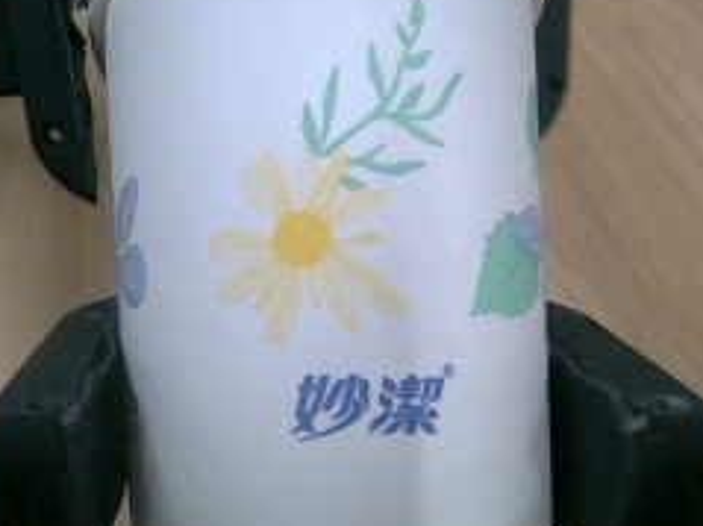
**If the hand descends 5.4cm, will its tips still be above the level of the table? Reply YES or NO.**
YES.

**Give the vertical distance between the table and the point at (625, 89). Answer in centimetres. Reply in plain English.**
The point at (625, 89) is 0.0cm above the table.

